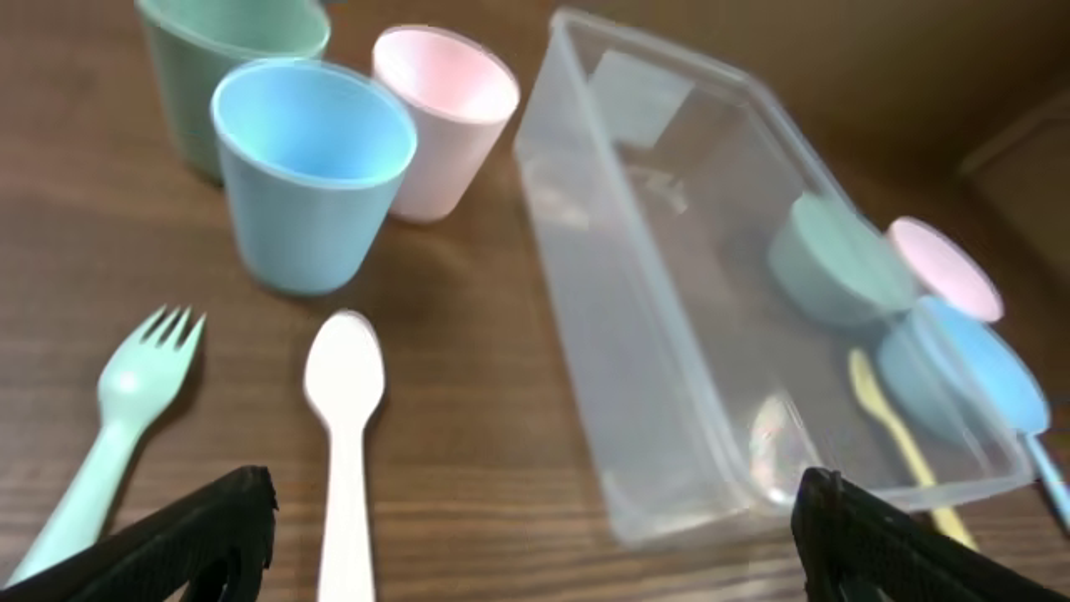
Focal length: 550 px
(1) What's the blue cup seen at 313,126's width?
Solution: 7.3 cm
